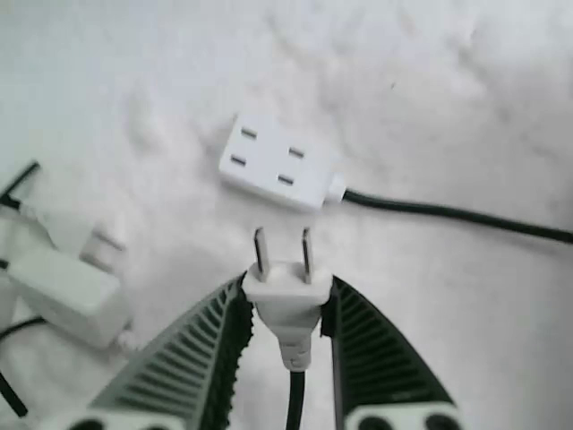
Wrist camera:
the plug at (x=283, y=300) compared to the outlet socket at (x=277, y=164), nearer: plug
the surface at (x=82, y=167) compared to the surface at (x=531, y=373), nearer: surface at (x=531, y=373)
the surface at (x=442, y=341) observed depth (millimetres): 177
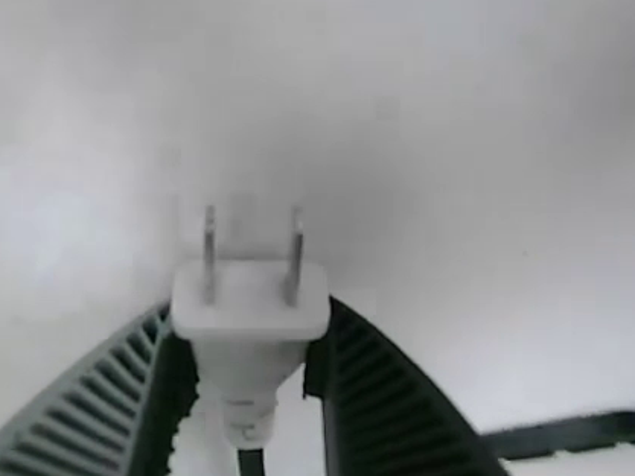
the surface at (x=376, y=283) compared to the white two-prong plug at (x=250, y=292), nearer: white two-prong plug at (x=250, y=292)
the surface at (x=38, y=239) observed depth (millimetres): 110
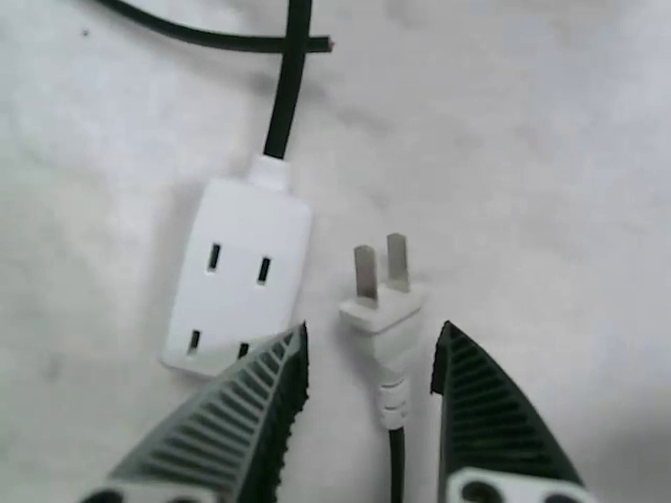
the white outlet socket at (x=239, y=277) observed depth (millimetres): 129
